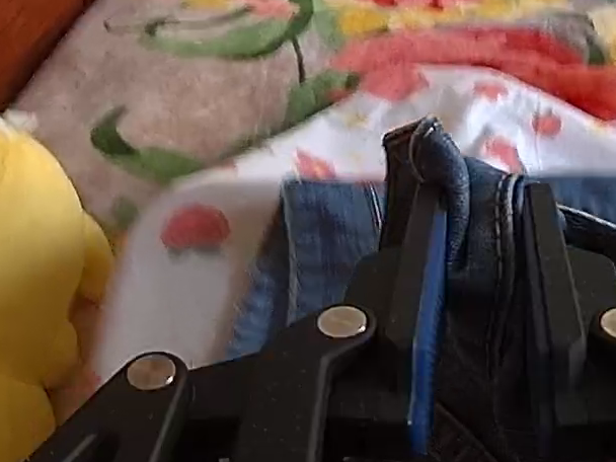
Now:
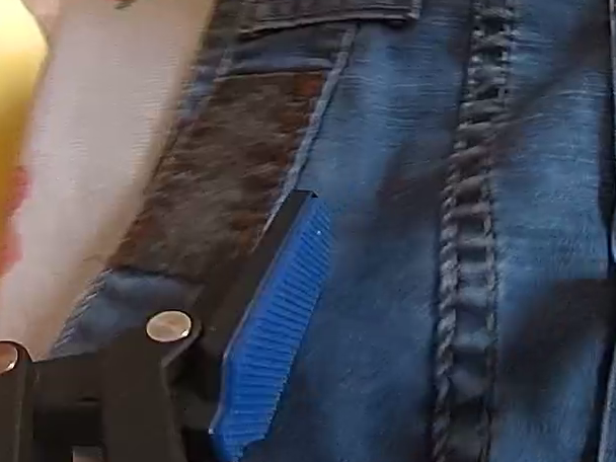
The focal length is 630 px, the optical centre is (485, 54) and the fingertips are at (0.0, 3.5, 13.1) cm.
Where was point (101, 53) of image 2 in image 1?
[158, 292]
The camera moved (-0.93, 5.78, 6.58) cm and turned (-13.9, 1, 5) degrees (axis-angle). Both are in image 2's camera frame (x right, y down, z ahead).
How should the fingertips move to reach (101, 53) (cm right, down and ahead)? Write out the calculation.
In image 1: (158, 292)
Lens distortion: too large to triangulate
Estimated depth ≈ 18.3 cm
Right of the camera ≈ -12.9 cm
Down from the camera ≈ -0.1 cm
Offset = (right, down, depth) - fingertips = (-12.9, -0.1, 18.3) - (0.0, 3.5, 13.1) = (-12.9, -3.6, 5.2) cm
If I closed now, would that point be between the fingertips? no
